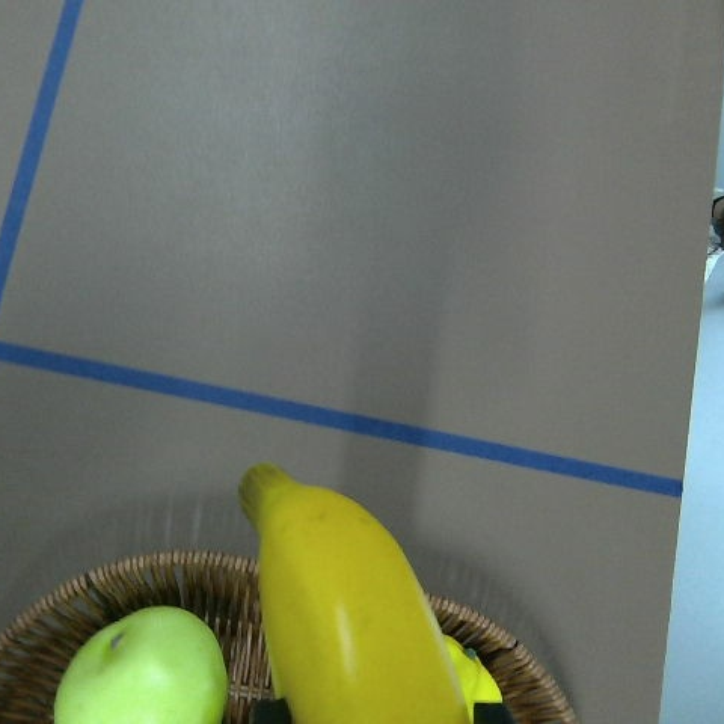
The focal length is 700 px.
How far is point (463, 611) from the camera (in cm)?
33.6
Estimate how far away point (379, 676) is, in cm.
13.4
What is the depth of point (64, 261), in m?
0.384
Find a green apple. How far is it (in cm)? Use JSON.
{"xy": [139, 670], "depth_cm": 29.6}
